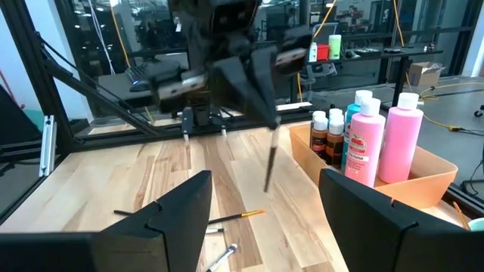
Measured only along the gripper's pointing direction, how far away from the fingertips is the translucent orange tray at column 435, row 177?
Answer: 21.6 centimetres.
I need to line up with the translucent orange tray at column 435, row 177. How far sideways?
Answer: Right by 26.5 centimetres.
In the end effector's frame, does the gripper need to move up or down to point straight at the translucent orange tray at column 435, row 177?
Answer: Down.
